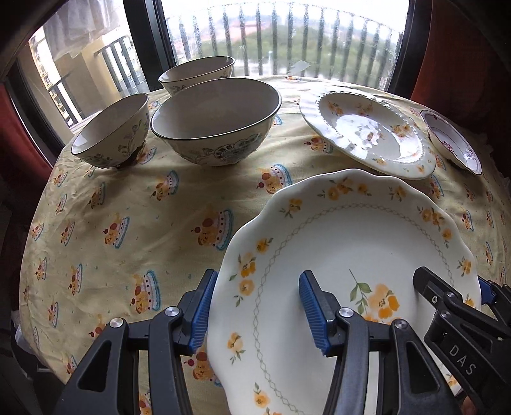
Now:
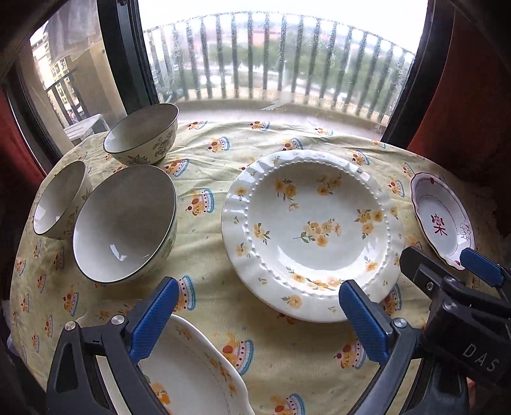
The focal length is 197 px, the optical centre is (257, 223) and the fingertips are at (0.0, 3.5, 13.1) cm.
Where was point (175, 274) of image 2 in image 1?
[265, 165]
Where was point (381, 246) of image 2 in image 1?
[416, 143]
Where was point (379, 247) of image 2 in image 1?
[414, 144]
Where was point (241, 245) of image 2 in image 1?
[327, 128]
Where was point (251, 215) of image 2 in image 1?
[323, 116]
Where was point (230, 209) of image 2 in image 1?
[307, 110]
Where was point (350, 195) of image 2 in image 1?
[381, 117]
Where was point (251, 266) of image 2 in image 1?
[340, 140]
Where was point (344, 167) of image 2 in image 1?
[373, 98]
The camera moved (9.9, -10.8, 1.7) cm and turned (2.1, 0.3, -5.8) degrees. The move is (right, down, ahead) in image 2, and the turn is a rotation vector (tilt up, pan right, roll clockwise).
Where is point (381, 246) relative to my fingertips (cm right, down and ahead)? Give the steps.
Same point in image 1: (416, 143)
Lens distortion: too large to triangulate
Depth ≈ 18.2 cm
Right of the camera ≈ 13.4 cm
Down from the camera ≈ 2.6 cm
From the fingertips = (right, down, depth) - fingertips = (13.4, 2.6, 18.2) - (0.0, 3.5, 13.1) = (13.4, -0.9, 5.1) cm
Is that point where the fingertips would close? no
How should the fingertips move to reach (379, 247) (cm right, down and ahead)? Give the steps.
Same point in image 1: (414, 144)
Lens distortion: too large to triangulate
Depth ≈ 18.4 cm
Right of the camera ≈ 13.3 cm
Down from the camera ≈ 2.7 cm
From the fingertips = (right, down, depth) - fingertips = (13.3, 2.7, 18.4) - (0.0, 3.5, 13.1) = (13.3, -0.8, 5.3) cm
Is that point where the fingertips would close? no
